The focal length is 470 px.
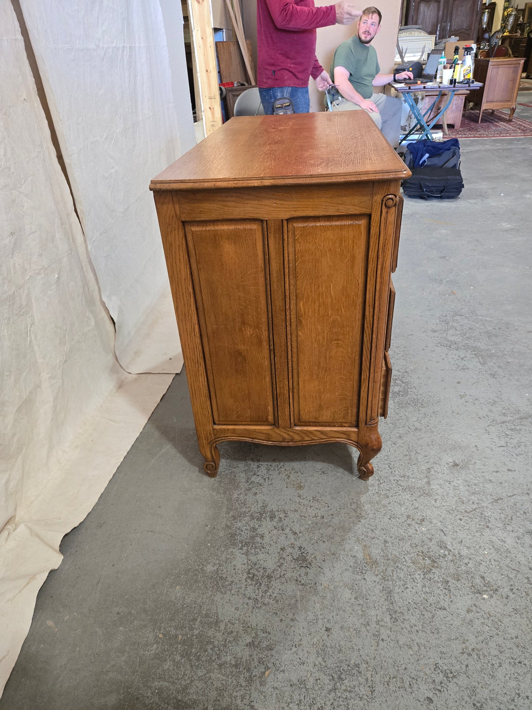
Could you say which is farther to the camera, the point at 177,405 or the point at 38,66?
the point at 177,405

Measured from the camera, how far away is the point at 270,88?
269 cm

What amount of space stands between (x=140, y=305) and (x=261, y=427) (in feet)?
4.06

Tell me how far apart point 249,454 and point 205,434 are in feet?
0.82

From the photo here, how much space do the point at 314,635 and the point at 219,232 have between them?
1031mm

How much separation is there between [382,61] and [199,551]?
623 cm

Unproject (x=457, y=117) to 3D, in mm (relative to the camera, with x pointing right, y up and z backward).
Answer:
(2665, 3299, -6566)

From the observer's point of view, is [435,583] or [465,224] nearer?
[435,583]

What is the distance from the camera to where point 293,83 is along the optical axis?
264 centimetres

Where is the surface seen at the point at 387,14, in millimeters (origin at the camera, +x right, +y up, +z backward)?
(1385, 3891, -5406)

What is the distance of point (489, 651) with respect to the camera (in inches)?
43.0

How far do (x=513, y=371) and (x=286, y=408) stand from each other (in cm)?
114

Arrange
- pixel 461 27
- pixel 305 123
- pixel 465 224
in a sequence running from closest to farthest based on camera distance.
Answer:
pixel 305 123 < pixel 465 224 < pixel 461 27

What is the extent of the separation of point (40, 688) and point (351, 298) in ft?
3.95

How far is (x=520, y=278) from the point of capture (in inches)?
109

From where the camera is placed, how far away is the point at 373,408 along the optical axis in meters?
1.44

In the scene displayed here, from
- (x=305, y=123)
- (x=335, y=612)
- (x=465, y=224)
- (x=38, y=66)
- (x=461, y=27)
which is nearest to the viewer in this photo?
(x=335, y=612)

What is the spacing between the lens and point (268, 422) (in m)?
1.52

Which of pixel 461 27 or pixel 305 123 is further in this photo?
pixel 461 27

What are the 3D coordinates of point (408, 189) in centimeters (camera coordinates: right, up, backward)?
(127, 147, -421)

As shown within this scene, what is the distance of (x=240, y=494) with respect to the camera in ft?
5.10

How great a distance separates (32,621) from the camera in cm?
122

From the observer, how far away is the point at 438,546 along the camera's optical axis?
1.34 metres
